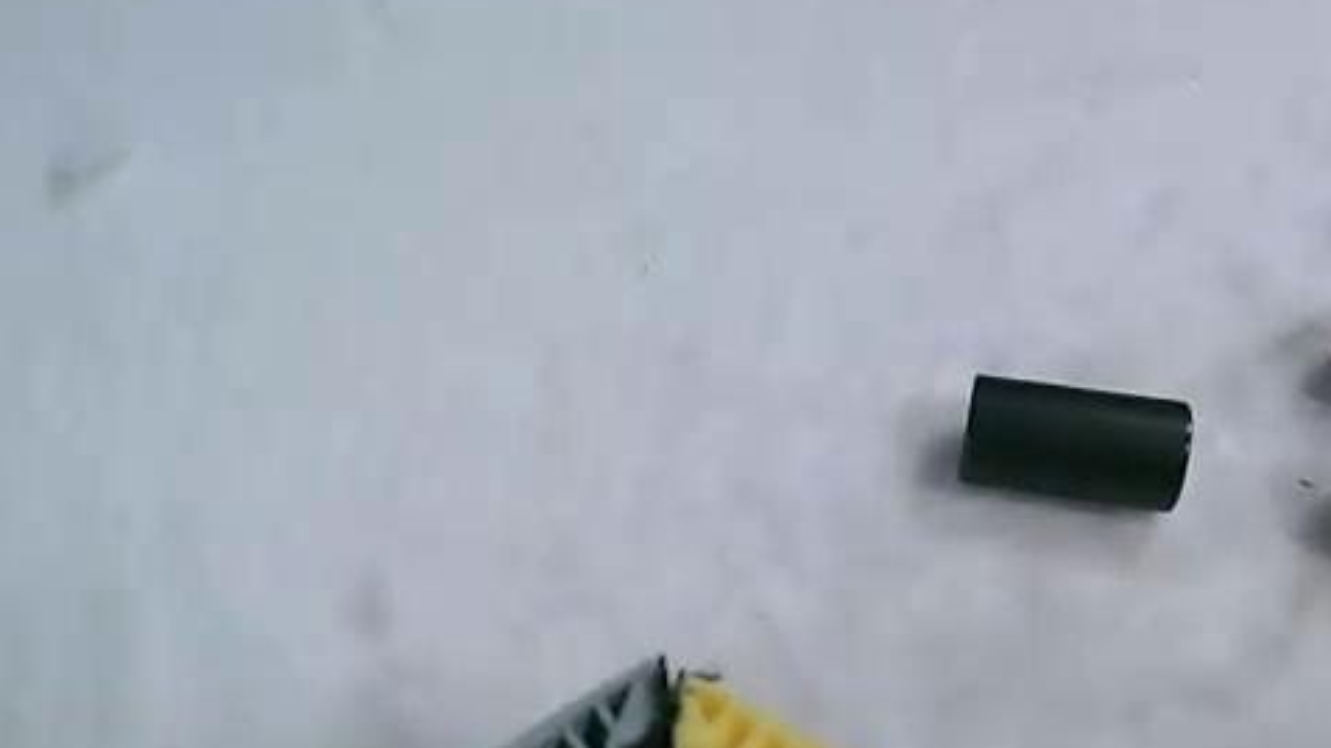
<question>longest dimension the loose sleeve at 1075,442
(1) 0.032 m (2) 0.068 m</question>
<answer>1</answer>
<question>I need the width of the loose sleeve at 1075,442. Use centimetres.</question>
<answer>1.7 cm</answer>
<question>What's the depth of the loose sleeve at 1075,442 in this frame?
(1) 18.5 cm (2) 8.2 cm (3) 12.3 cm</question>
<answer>1</answer>
